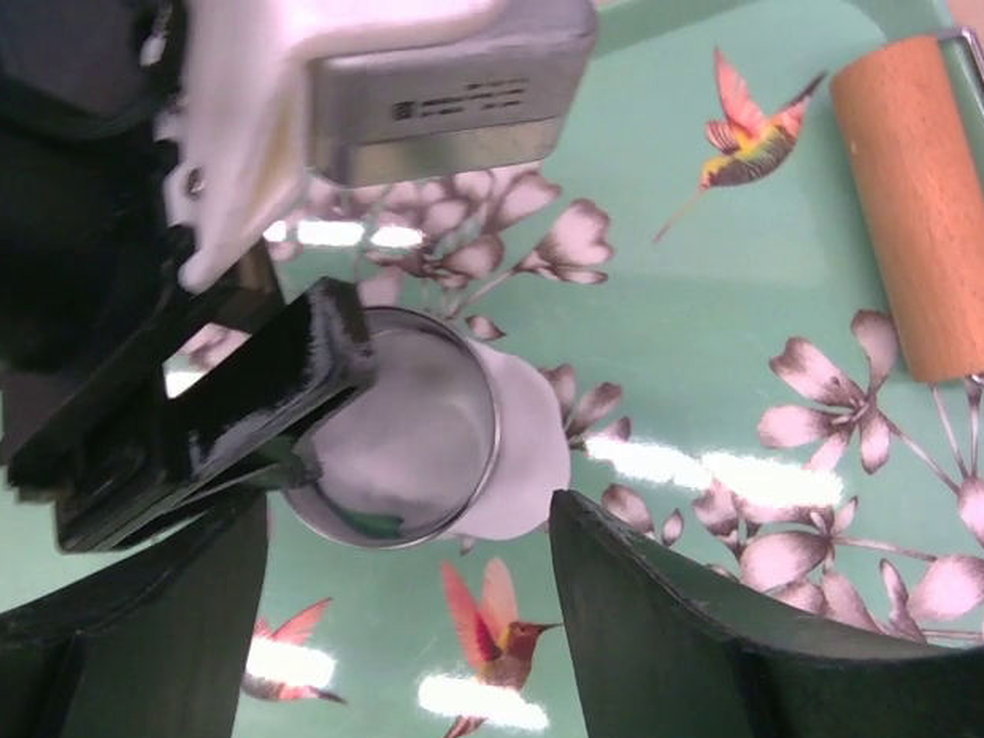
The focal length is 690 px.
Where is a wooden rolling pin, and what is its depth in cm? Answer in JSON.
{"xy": [921, 194], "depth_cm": 21.2}
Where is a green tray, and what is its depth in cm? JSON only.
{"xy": [668, 329], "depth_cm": 25.2}
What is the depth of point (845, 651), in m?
0.06
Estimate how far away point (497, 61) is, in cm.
10.0
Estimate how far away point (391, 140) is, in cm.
10.9
